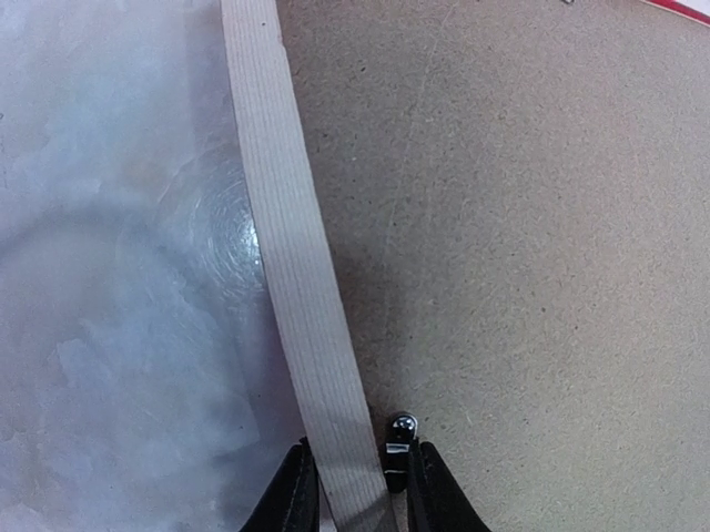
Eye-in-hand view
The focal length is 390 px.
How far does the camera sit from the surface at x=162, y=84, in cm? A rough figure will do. Approximately 10 centimetres.
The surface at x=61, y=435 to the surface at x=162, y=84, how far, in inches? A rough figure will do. About 4 inches, straight-line.
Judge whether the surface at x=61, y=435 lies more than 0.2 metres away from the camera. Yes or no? no
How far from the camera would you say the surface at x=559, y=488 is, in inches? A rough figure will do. 4 inches, roughly.
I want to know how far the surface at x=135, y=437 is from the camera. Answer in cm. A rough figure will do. It's roughly 10 centimetres from the lens.
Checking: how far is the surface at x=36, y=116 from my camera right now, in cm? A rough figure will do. 9 centimetres.
